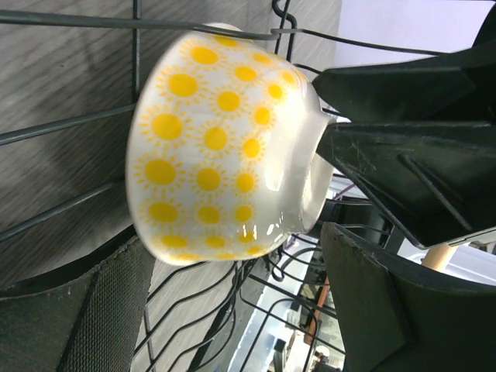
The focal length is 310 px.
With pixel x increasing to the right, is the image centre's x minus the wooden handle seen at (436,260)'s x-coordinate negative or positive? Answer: negative
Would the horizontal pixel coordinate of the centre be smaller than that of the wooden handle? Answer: yes
